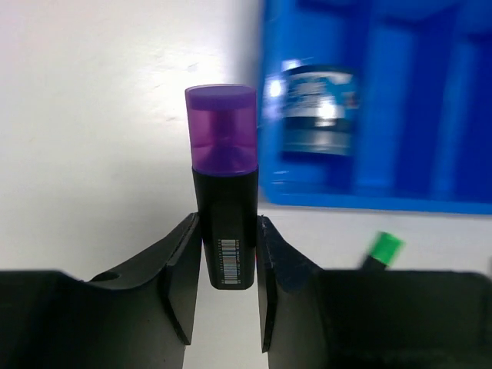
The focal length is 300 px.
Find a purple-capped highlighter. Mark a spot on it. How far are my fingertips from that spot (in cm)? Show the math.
Where the fingertips would meet: at (229, 221), depth ≈ 14.9 cm
Purple-capped highlighter: at (221, 109), depth ≈ 10.4 cm
Forward = object depth − fingertip depth = 10.4 − 14.9 = -4.5 cm
Right of the fingertips ≈ -0.1 cm
Down from the fingertips ≈ -4.3 cm
Distance = √(forward² + right² + down²) = √((-4.5)² + (-0.1)² + (-4.3)²) = 6.2 cm
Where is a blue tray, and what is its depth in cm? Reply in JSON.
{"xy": [419, 54], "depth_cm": 30.2}
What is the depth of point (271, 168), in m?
0.232
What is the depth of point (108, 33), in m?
0.268
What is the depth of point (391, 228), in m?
0.357
